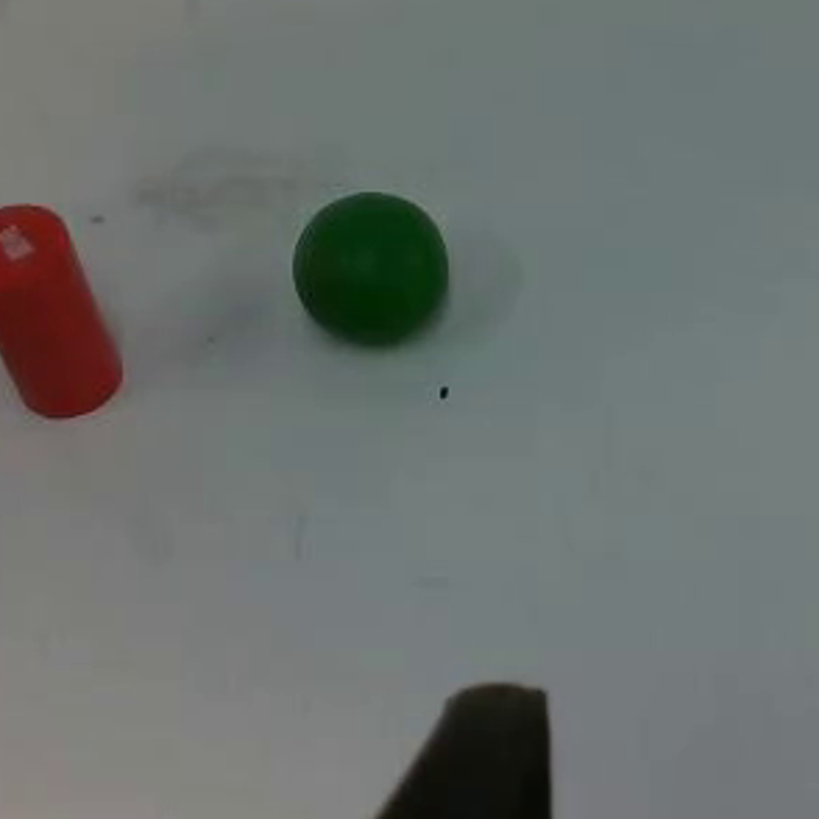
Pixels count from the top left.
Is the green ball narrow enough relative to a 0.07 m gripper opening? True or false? True.
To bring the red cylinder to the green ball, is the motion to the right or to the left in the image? Right.
